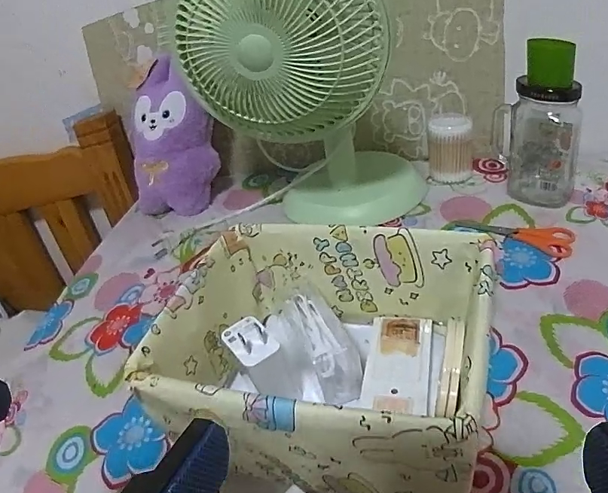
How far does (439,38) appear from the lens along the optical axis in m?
0.532

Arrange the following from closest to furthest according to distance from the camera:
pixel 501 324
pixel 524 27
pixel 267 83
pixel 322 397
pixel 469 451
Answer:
1. pixel 469 451
2. pixel 322 397
3. pixel 501 324
4. pixel 267 83
5. pixel 524 27

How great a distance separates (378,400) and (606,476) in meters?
0.206

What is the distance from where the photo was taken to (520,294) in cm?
36.7

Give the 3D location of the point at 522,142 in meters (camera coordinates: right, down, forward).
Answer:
(0.227, -0.117, 0.449)

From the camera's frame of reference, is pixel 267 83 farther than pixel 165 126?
No

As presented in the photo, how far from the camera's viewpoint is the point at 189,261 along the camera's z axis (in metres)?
0.523

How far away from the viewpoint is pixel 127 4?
1.894 ft

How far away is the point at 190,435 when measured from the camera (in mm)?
103

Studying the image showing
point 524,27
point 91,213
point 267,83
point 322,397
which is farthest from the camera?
point 91,213

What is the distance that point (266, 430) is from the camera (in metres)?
0.221

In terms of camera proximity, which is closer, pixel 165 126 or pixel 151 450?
pixel 151 450

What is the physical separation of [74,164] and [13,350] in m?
0.306

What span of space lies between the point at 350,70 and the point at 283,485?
0.326 meters

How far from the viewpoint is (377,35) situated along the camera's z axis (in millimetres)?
359

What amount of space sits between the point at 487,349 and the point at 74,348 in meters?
0.410

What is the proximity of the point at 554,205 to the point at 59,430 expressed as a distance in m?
0.557

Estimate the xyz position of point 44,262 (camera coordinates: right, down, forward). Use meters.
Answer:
(-0.555, 0.017, 0.875)

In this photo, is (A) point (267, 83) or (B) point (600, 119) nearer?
(A) point (267, 83)

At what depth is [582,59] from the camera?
1.617ft

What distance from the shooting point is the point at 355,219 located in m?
0.507

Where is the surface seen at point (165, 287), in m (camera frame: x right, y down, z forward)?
(-0.153, 0.042, 0.492)

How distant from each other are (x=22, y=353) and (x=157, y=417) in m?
0.304
